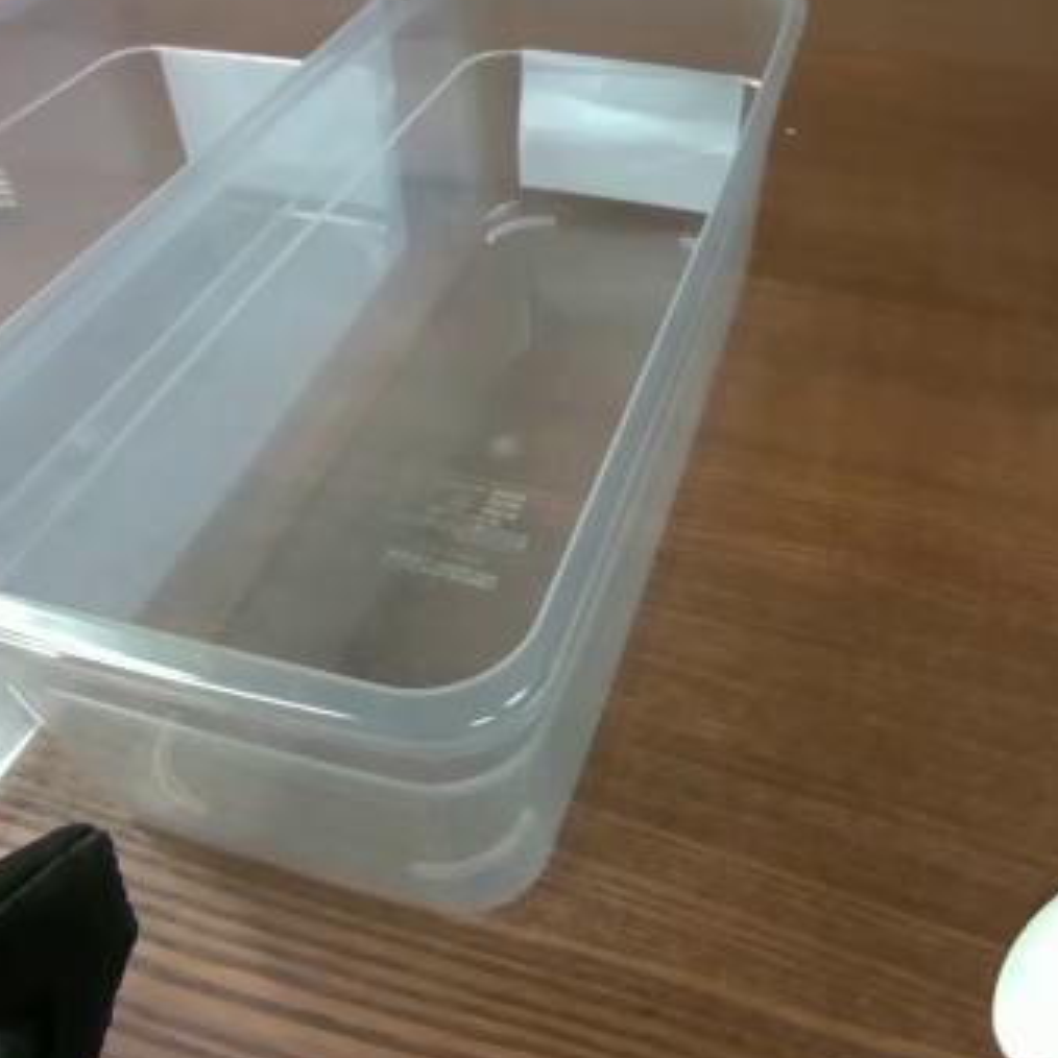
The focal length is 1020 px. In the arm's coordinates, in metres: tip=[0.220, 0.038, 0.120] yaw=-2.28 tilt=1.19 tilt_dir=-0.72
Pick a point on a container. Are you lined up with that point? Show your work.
Container: at (621, 327)
Going straight down, the gripper lands: below the image
Gap right in the image ≈ 0.003 m
Gap up in the image ≈ 0.271 m
Image right, in the arm's axes = (cos(yaw), sin(yaw)) = (cos(-2.28), sin(-2.28)) = (-0.651, -0.759)
Image up, in the arm's axes = (-sin(yaw), cos(yaw)) = (0.759, -0.651)
Move = gap right * image right + gap up * image up = 0.003 * (-0.651, -0.759) + 0.271 * (0.759, -0.651) = (0.204, -0.179) m
Goal = tip + move = (0.220, 0.038) + (0.204, -0.179) = (0.424, -0.141) m
Distance to move = sqrt(0.204^2 + (-0.179)^2) = 0.271 m
Lined up (within 0.02 m)? 0.271 >= 0.02, so no
